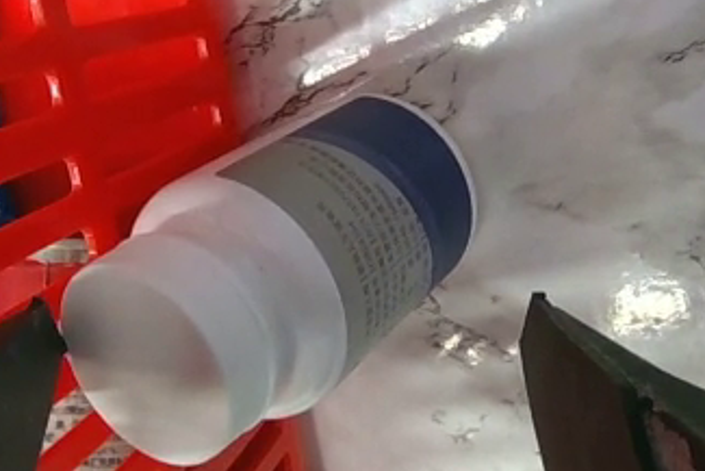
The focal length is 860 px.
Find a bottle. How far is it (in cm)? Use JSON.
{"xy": [263, 272], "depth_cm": 13.9}
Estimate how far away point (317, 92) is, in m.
0.213
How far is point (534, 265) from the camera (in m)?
0.200
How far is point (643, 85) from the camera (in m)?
0.174
